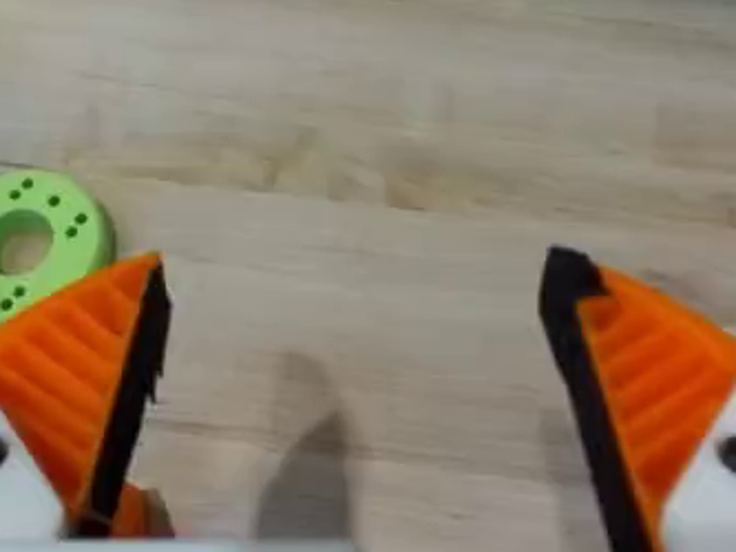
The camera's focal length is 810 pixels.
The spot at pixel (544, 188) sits 453 millimetres from the camera.
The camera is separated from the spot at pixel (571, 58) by 485 millimetres.
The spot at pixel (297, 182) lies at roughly 452 millimetres from the camera.
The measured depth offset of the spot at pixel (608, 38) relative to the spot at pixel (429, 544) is 106 millimetres.
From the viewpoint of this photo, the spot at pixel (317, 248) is 438 millimetres away.
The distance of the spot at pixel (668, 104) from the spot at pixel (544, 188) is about 95 millimetres.
